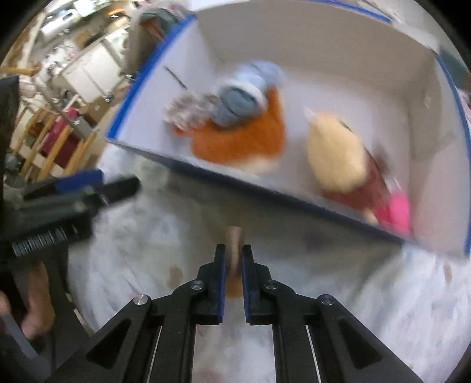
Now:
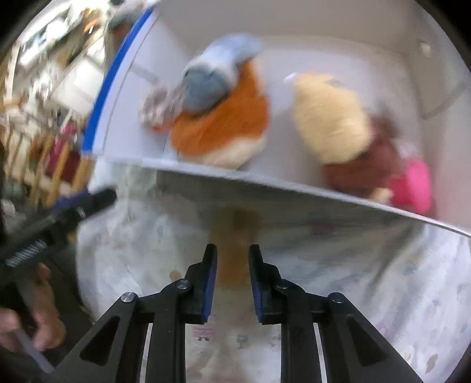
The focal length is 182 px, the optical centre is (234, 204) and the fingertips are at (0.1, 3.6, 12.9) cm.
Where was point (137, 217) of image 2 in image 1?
[143, 212]
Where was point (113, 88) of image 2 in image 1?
[143, 84]
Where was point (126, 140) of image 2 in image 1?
[148, 137]
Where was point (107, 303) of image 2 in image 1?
[97, 292]
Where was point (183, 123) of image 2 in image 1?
[209, 133]
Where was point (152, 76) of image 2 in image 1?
[179, 80]
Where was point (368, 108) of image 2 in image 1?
[367, 148]
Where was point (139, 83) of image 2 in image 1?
[168, 85]
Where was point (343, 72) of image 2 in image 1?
[349, 111]
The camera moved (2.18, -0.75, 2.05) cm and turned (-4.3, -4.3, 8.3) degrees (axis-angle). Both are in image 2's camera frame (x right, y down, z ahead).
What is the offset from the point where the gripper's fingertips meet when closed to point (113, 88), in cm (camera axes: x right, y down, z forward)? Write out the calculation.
Same point in image 1: (143, 84)
Lens distortion: too large to triangulate
Depth ≈ 13.2 cm
Right of the camera ≈ -13.0 cm
Down from the camera ≈ -12.5 cm
From the fingertips = (right, down, depth) - fingertips = (-13.0, -12.5, 13.2) - (0.1, 3.6, 12.9) = (-13.1, -16.1, 0.3) cm
If I closed now, would that point be between the fingertips? no
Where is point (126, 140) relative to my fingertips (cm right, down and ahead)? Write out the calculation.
Same point in image 1: (148, 137)
Lens distortion: too large to triangulate
Depth ≈ 17.3 cm
Right of the camera ≈ -12.5 cm
Down from the camera ≈ -7.4 cm
From the fingertips = (right, down, depth) - fingertips = (-12.5, -7.4, 17.3) - (0.1, 3.6, 12.9) = (-12.6, -11.0, 4.4) cm
If I closed now, would that point be between the fingertips? no
